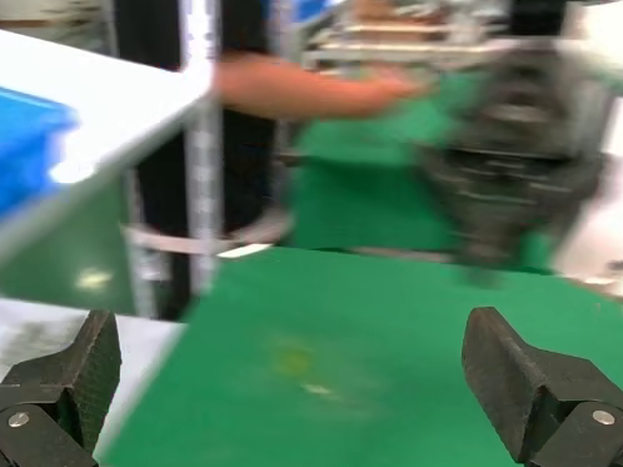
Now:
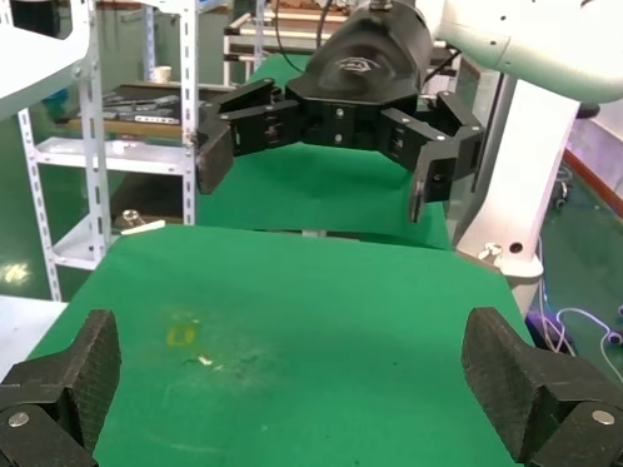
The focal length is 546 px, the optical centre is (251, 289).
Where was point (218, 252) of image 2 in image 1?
[320, 276]
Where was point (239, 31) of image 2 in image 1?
[322, 47]
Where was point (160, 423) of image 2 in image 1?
[275, 452]
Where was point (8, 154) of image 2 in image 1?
hidden
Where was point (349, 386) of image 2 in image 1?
[465, 421]
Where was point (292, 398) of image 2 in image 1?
[405, 432]
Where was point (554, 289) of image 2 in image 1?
out of view
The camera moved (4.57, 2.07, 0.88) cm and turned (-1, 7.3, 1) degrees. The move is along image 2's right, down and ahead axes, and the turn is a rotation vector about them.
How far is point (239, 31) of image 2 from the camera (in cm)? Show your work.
Match in image 1: (322, 47)
Lens distortion: small
Corrected for the turn = (322, 47) rotated by (1, -7.3, -1) degrees = (248, 37)
Shift in x = 248 - 239 = 9 px, too small to triangulate
Depth ~ 248.0 cm
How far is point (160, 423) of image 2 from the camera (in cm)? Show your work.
Match in image 1: (275, 452)
Lens distortion: small
Corrected for the turn = (275, 452) rotated by (1, -7.3, -1) degrees = (208, 442)
Shift in x = 208 - 160 = 48 px
Pixels from centre = 208 - 251 = -43 px
Depth = (focal length * move right - pixels from centre * move ahead) / shift = (546 * 4.57 - (-43) * 0.88) / 48 = (2495.22 - (-37.84)) / 48 = 2533.06 / 48 = 52.8 cm
